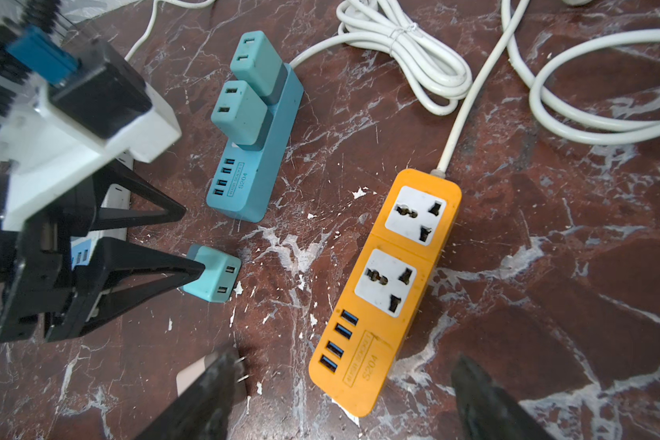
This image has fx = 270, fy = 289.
- Any idea how wide the orange power strip at (394, 271) is? Report lengths in centimetres.
- 5.0 cm
- Estimate the distance that separates the orange power strip at (394, 271) and the teal power strip at (258, 157). Report lengths in centimetres.
- 16.4 cm
